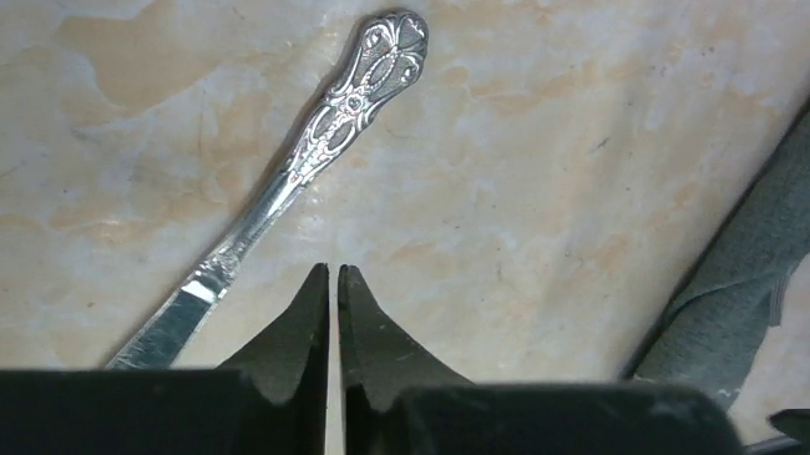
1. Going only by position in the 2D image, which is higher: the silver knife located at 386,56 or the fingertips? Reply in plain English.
In the 2D image, the silver knife located at 386,56 appears higher than the fingertips.
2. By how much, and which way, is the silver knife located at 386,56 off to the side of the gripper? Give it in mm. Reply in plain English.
Compared with the fingertips, the silver knife located at 386,56 sits off to the side by 17 millimetres right.
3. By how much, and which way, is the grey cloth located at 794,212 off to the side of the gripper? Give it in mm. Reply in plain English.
Compared with the fingertips, the grey cloth located at 794,212 sits off to the side by 229 millimetres right.
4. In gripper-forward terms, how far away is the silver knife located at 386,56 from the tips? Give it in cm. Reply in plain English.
The approach-axis offset between the TCP and the silver knife located at 386,56 is 7.4 centimetres.
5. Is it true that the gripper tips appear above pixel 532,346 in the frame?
Yes.
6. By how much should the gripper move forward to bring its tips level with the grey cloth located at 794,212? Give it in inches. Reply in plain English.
The forward offset of the grey cloth located at 794,212 from the gripper's fingertips along the approach axis is 3.5 inches.
